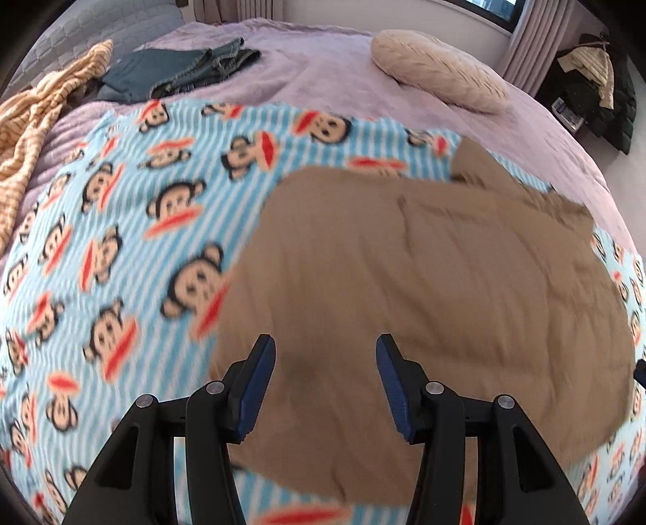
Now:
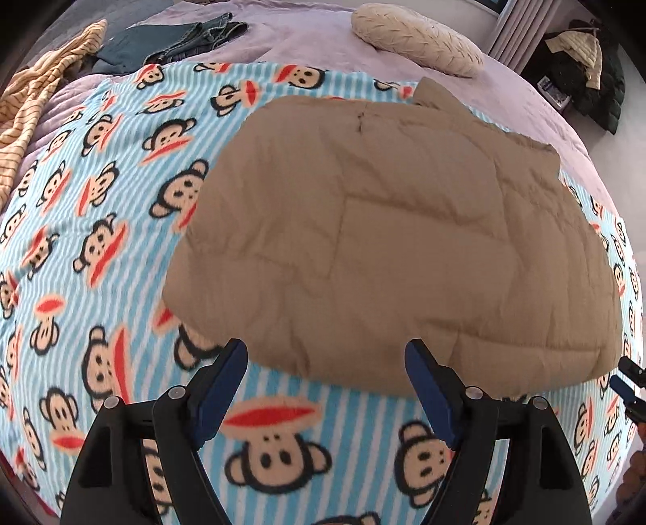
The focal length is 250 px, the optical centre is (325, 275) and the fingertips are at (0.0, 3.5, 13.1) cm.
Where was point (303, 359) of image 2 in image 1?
[337, 486]
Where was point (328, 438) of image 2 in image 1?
out of view
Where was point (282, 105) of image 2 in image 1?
[308, 181]
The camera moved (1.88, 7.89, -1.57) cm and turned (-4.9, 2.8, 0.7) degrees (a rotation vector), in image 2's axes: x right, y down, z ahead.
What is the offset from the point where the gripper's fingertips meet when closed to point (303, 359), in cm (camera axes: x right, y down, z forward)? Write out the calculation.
Same point in image 1: (337, 486)
Lens distortion: too large to triangulate
Estimated depth ≈ 14.8 cm
Right of the camera ≈ -1.4 cm
Down from the camera ≈ 5.2 cm
Offset = (right, down, depth) − fingertips = (-1.4, 5.2, 14.8) − (0.0, 3.5, 13.1) = (-1.4, 1.7, 1.7) cm
Between the fingers? no
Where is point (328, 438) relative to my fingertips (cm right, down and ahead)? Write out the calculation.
Same point in image 1: out of view, so can't triangulate
Estimated depth ≈ 15.3 cm
Right of the camera ≈ 0.3 cm
Down from the camera ≈ 11.8 cm
Offset = (right, down, depth) − fingertips = (0.3, 11.8, 15.3) − (0.0, 3.5, 13.1) = (0.3, 8.3, 2.2) cm
Between the fingers? no
